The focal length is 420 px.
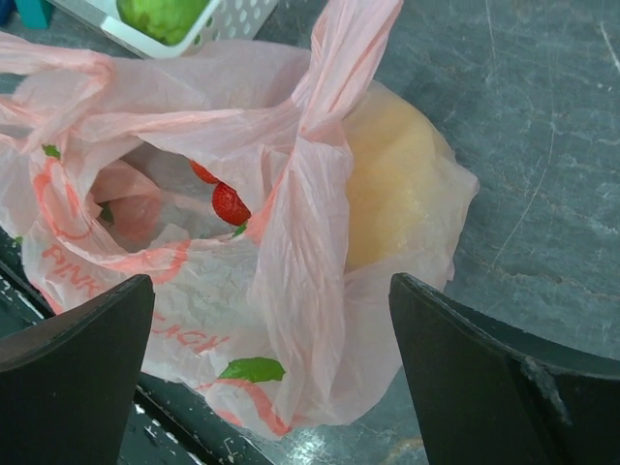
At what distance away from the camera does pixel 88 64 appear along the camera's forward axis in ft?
0.61

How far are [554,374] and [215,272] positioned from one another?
19.4 cm

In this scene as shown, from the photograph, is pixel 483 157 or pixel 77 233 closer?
pixel 77 233

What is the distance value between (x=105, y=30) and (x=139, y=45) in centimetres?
3.0

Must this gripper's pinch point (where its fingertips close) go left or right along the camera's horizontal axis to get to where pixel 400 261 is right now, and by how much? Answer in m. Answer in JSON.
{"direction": "right", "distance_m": 0.058}

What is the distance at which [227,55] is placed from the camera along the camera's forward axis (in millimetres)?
251

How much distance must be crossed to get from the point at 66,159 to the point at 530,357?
0.28 meters

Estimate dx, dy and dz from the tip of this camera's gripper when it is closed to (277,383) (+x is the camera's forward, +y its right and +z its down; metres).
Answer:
(0.038, -0.001, 0.050)

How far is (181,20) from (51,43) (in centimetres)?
16.9

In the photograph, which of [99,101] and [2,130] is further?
[2,130]

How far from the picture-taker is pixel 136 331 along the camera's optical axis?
0.409 feet

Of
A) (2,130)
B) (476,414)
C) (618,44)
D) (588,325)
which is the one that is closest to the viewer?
(476,414)

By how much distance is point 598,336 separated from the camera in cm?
30.0

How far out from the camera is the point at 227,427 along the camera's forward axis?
317 mm

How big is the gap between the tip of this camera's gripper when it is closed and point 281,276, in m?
0.02

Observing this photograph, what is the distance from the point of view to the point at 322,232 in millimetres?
164

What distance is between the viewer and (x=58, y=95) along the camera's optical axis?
0.766 feet

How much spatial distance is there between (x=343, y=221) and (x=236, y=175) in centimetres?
7.8

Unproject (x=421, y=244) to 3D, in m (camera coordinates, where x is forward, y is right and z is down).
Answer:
(0.214, 0.055, 0.006)

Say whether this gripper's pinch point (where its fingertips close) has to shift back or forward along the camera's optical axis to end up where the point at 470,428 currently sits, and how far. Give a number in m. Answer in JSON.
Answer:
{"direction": "back", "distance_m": 0.057}

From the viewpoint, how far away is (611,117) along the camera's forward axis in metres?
0.32

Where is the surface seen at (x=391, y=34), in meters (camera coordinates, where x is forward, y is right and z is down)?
(0.343, 0.065, -0.160)

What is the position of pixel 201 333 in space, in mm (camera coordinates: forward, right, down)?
(229, -61, 57)

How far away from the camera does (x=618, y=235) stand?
0.31m

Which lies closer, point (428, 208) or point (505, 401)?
point (505, 401)

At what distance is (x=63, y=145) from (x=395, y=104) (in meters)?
0.21

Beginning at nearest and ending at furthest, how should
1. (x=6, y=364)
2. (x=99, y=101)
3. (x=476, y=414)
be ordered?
(x=6, y=364) → (x=476, y=414) → (x=99, y=101)
